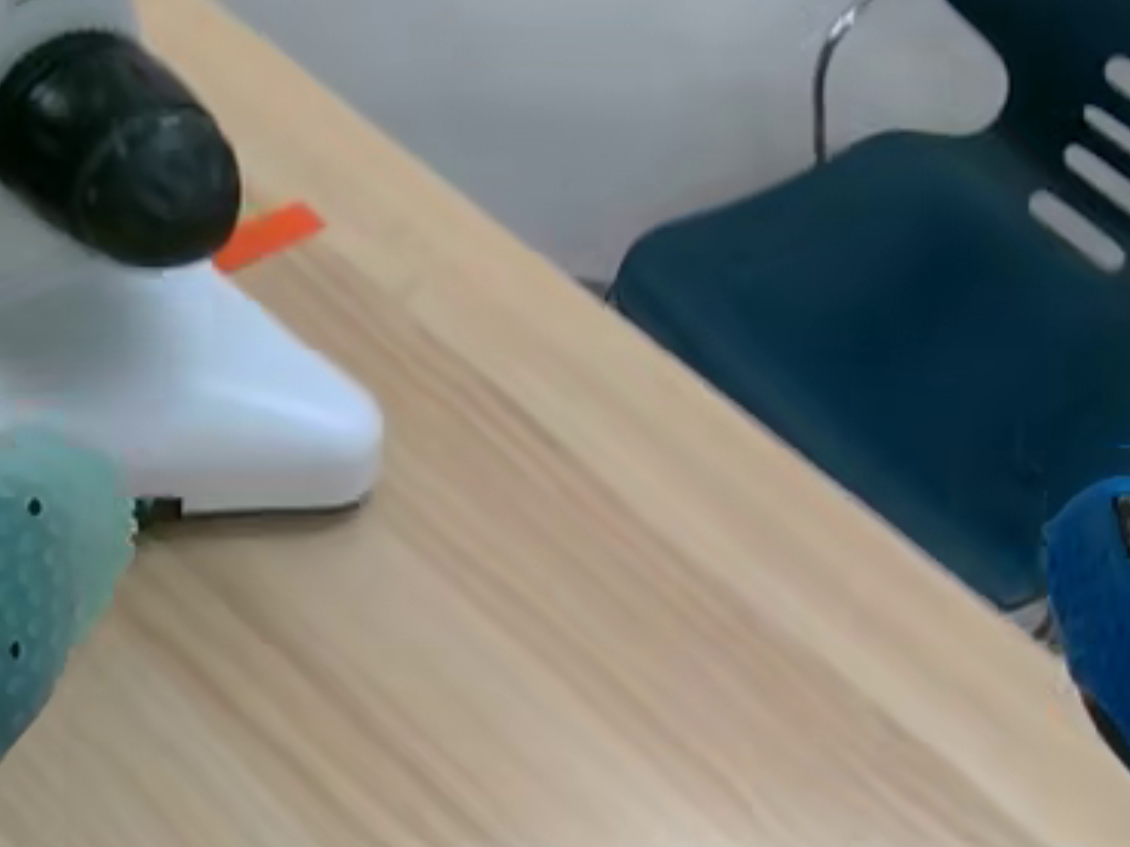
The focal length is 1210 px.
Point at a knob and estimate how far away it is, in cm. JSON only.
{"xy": [96, 136], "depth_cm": 30.9}
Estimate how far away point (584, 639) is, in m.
0.422
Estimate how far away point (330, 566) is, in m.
0.415
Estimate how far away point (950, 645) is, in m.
0.461
